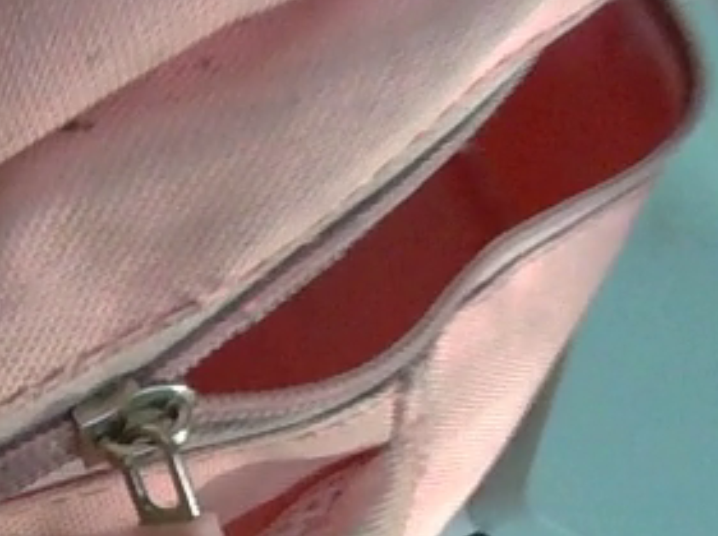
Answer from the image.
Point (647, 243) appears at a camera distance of 303 mm.
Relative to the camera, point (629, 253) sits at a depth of 298 mm.
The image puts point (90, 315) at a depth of 94 mm.
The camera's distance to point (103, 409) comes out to 101 mm.
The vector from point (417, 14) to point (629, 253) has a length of 208 mm.
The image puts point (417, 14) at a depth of 103 mm.
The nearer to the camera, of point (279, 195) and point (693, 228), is point (279, 195).
